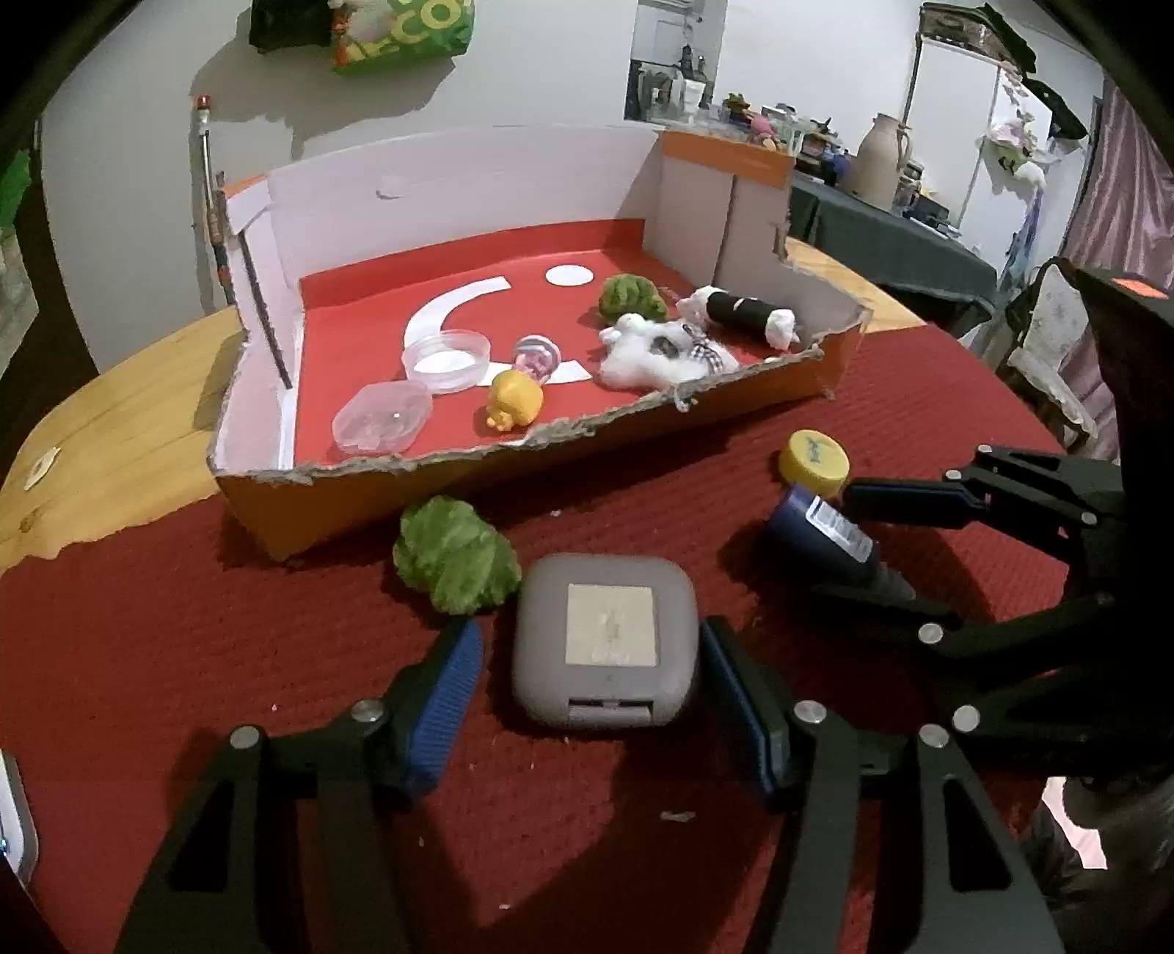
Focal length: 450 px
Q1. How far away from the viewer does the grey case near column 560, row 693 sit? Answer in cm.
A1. I'd estimate 9.9 cm.

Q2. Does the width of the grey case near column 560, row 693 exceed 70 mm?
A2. no

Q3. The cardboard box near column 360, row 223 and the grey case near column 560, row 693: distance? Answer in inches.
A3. Somewhere around 11.4 in.

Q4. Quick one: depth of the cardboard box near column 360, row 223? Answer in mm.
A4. The camera is 217 mm from the cardboard box near column 360, row 223.

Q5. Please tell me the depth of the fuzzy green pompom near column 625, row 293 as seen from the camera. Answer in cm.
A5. Somewhere near 22.1 cm.

